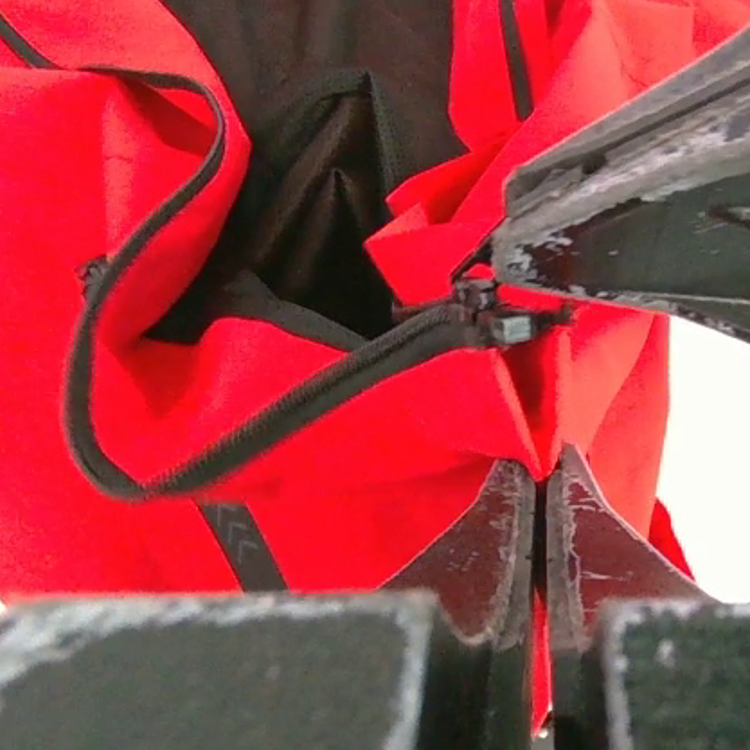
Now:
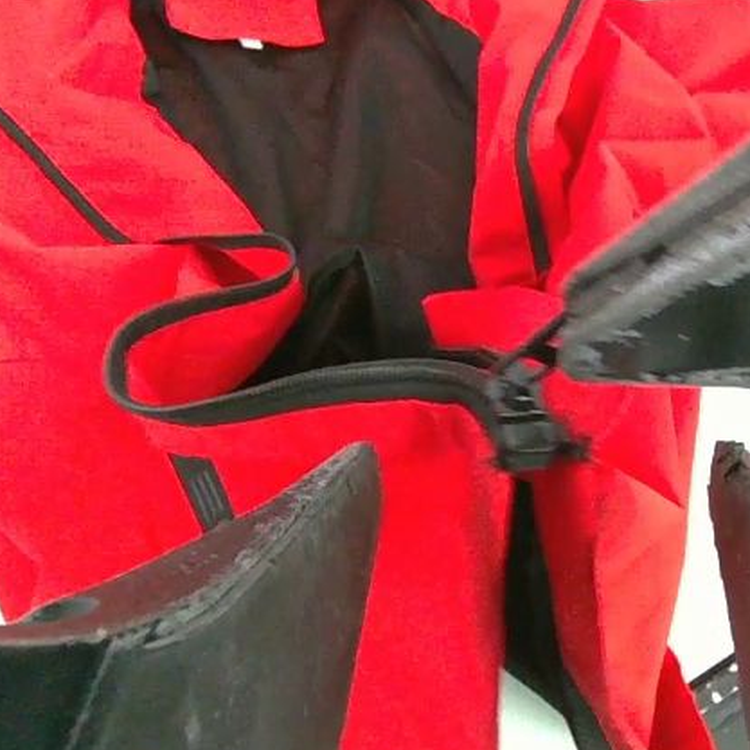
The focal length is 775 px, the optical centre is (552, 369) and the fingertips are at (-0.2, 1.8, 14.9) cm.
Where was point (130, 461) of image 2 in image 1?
[49, 319]
